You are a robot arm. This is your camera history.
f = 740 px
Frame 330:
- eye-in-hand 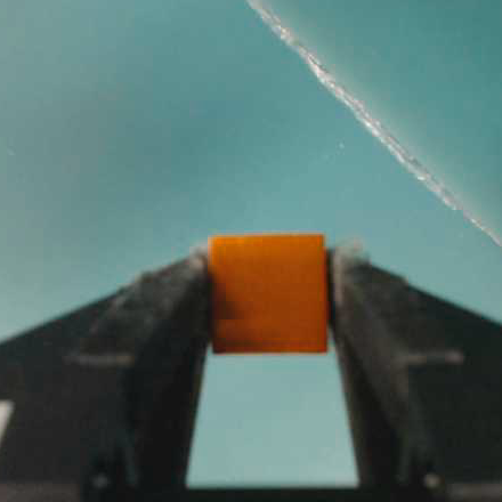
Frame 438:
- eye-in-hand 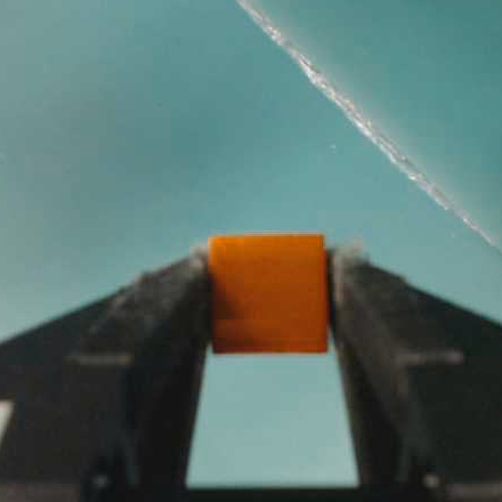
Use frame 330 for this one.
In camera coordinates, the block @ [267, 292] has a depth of 141mm.
